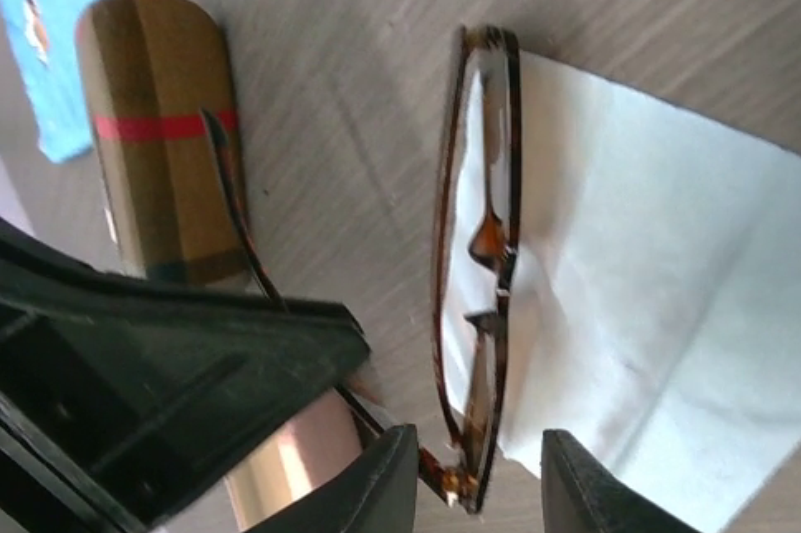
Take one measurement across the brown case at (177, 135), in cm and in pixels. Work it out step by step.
Physical span ≈ 6.1 cm
Opposite edges: (99, 150), (235, 125)
Span in the image = sqrt((235 - 99)^2 + (150 - 125)^2) = 138 px
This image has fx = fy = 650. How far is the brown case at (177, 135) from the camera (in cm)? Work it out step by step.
Depth = focal length * physical span / span in the image = 650 * 6.1 / 138 = 28.7 cm
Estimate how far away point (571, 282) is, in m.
0.200
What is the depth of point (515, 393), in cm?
23.5
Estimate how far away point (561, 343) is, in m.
0.211
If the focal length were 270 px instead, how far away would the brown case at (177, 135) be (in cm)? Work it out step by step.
Depth = focal length * physical span / span in the image = 270 * 6.1 / 138 = 11.9 cm
